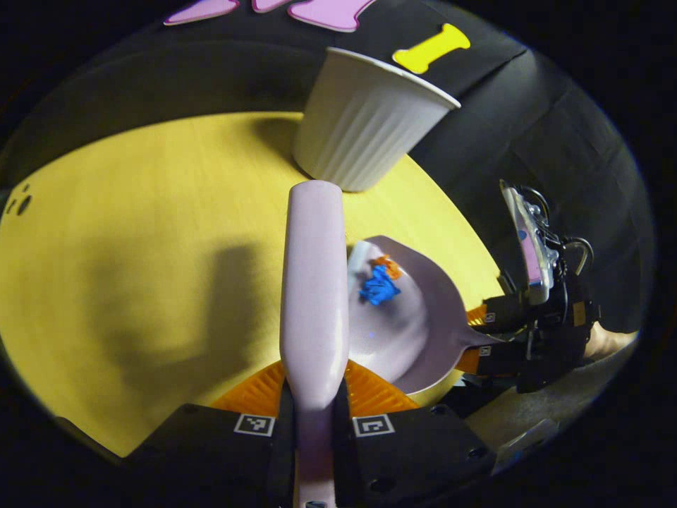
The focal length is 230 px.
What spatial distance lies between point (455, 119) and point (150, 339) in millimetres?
675

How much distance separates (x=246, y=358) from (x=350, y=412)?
13.1 centimetres

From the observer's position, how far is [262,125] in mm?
319

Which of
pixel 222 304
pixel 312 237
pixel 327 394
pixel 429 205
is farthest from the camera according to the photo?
pixel 429 205

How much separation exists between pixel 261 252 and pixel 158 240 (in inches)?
4.39

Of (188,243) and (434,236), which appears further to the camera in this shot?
(434,236)

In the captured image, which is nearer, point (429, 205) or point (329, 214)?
point (329, 214)

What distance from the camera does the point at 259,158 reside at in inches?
10.96

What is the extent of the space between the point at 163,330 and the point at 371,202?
1.058ft

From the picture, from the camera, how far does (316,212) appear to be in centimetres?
12.7

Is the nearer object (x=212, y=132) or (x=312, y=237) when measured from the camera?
(x=312, y=237)

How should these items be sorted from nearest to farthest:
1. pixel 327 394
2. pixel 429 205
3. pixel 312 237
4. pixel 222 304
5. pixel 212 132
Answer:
pixel 327 394, pixel 312 237, pixel 222 304, pixel 212 132, pixel 429 205

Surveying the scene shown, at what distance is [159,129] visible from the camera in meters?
0.23

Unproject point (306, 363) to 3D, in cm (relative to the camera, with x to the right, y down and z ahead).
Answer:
(-1.3, 5.6, 9.0)

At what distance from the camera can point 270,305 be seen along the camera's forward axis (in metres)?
0.20

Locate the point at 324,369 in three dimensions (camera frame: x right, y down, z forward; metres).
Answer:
(-0.005, 0.059, 0.090)

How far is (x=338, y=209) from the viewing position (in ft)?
0.44

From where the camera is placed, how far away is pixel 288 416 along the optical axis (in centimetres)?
7.2

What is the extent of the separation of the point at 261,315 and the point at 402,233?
0.23 m

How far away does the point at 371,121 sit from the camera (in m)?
0.20

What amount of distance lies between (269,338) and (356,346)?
8.9cm

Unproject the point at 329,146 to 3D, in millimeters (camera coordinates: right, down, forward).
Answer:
(-7, -148, 246)

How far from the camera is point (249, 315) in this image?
0.620 feet
